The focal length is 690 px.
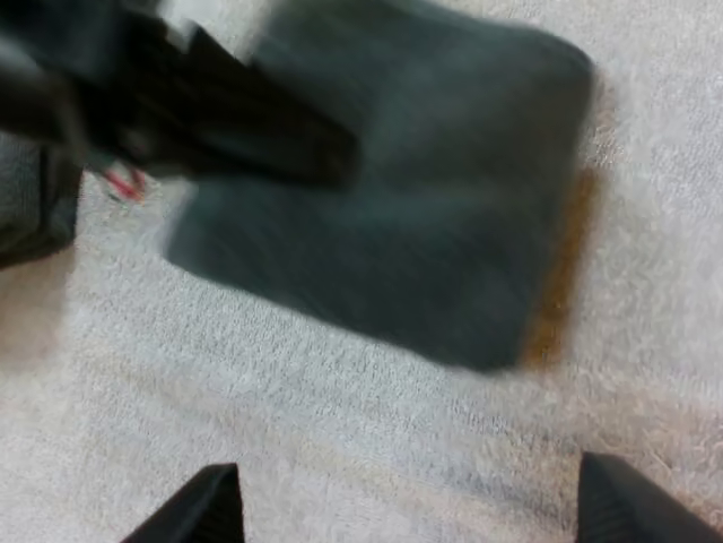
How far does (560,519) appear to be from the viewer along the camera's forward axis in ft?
0.944

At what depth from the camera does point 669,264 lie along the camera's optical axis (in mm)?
294

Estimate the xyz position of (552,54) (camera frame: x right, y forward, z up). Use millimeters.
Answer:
(85, 324, 106)

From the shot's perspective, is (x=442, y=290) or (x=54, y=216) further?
(x=54, y=216)

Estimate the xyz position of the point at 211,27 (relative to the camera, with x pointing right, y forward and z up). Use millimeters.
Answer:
(-104, 456, 167)

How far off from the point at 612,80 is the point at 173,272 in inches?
10.36

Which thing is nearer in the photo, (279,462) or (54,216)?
(279,462)

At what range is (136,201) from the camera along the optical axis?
0.443 metres

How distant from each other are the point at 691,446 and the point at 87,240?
371 millimetres

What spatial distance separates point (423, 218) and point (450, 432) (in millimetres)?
99

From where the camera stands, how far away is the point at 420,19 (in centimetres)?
35.2

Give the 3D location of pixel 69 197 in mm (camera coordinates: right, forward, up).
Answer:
(-200, 461, 56)

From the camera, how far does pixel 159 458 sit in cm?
38.2

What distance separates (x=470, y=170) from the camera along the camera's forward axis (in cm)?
31.0

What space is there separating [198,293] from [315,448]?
4.74 inches

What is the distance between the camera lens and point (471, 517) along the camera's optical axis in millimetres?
303

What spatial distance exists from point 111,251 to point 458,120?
0.806 feet

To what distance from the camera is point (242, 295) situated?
388mm

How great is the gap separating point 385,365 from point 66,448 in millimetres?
211

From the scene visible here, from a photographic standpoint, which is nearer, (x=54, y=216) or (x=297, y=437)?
(x=297, y=437)

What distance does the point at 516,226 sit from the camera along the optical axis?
11.88 inches
